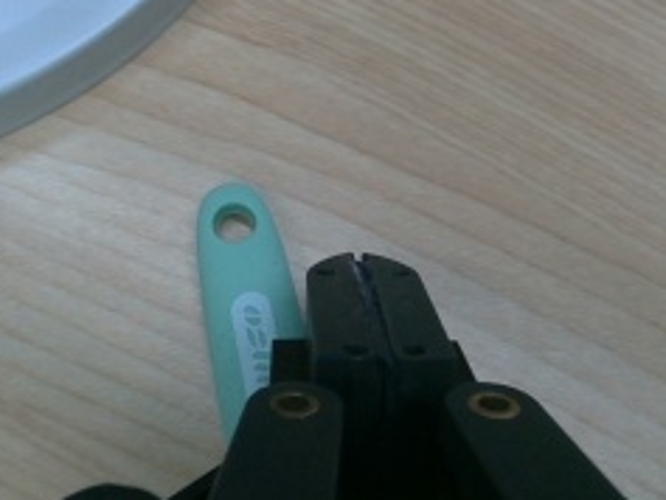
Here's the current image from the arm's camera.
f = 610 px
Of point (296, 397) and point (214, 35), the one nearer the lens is point (296, 397).
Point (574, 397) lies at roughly 118 mm from the camera.
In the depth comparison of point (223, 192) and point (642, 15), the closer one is point (223, 192).
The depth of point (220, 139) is 126 mm.
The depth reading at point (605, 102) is 136 mm.
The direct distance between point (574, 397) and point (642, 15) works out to 89 mm.
